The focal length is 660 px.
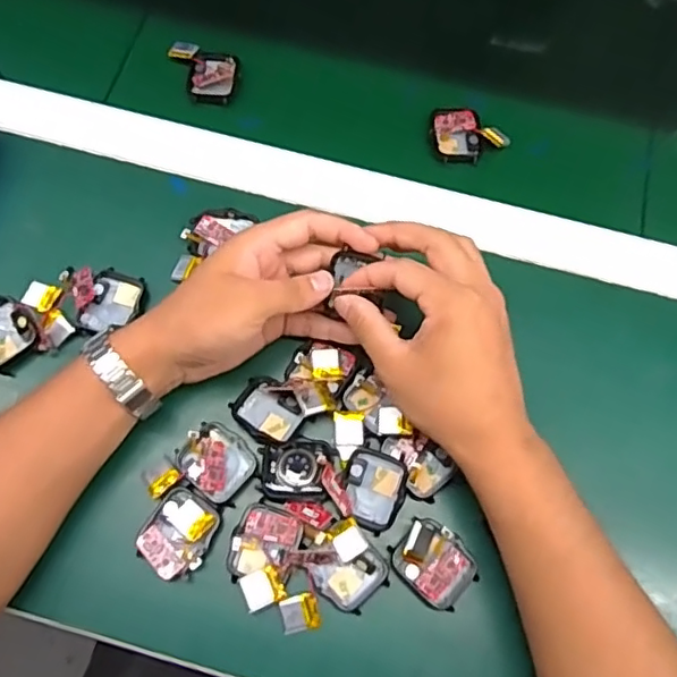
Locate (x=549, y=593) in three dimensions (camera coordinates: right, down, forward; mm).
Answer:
(105, 127, 334)

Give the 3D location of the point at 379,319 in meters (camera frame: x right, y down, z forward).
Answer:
(0.023, -0.011, 0.370)

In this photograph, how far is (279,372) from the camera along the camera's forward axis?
42.3 centimetres

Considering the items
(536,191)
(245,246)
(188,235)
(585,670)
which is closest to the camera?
(585,670)

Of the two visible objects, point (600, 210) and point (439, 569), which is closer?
point (439, 569)

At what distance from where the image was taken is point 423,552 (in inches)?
15.19

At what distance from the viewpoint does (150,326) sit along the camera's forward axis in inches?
14.47

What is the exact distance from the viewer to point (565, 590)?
330mm

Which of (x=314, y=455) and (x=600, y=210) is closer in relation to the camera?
(x=314, y=455)

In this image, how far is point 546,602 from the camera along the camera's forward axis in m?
0.334

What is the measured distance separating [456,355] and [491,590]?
145 millimetres

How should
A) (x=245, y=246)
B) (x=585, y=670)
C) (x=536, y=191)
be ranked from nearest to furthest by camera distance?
1. (x=585, y=670)
2. (x=245, y=246)
3. (x=536, y=191)

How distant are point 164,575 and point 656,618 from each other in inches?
10.20

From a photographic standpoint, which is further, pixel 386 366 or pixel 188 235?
pixel 188 235

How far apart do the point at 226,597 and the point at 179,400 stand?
4.67 inches

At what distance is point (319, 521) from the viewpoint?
0.388m

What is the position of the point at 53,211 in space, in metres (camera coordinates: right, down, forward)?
(-0.201, -0.090, 0.461)

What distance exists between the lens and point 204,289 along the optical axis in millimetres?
365

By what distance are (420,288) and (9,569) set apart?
26.8cm

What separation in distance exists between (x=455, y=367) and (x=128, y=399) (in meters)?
0.181

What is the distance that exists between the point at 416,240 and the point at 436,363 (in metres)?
0.076

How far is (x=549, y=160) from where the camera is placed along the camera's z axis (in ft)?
1.611

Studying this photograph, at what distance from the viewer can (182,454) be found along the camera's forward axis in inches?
15.83
